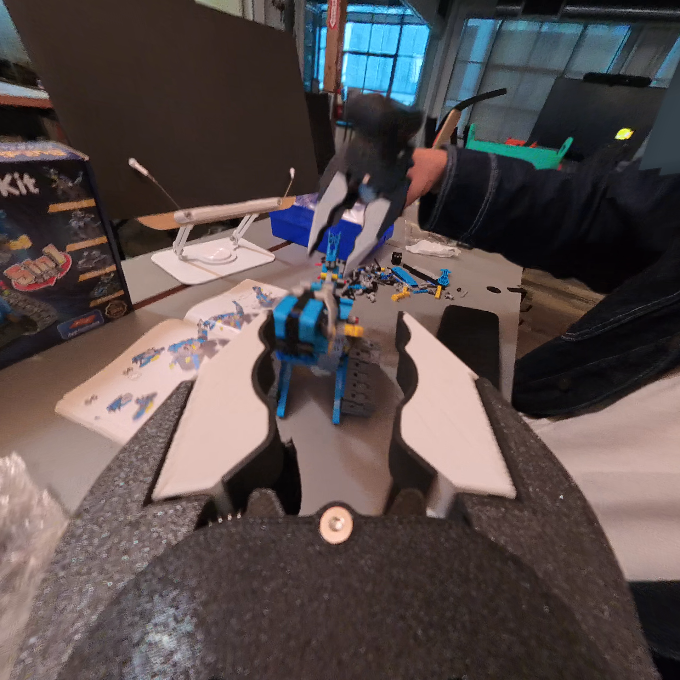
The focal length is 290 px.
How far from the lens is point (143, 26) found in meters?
0.397

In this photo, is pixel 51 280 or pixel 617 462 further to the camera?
pixel 51 280

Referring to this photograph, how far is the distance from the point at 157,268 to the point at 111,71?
0.991 feet

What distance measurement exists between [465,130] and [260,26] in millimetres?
4952

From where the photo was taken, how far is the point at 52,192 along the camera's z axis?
31.0cm

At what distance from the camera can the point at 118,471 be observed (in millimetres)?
64

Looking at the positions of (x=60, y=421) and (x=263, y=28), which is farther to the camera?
(x=263, y=28)

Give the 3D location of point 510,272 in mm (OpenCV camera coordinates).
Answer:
(481, -192, 806)

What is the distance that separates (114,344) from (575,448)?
0.602 meters

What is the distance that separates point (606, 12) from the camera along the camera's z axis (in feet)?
13.351

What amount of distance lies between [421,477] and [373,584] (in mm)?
29

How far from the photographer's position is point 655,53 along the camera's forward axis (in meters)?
4.186

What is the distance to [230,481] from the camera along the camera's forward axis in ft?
0.206

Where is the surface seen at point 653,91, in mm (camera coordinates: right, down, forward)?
(4234, -3355, 3848)

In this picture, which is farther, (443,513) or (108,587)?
(443,513)

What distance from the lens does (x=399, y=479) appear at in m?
0.078

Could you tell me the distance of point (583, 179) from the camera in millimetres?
359

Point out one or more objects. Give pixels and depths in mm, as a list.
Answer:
- kit box (47, 250): 330 mm
- blue bin (294, 224): 740 mm
- open instruction booklet (165, 353): 385 mm
- grey table (346, 460): 315 mm
- white stand (217, 254): 643 mm
- black mat (467, 338): 488 mm
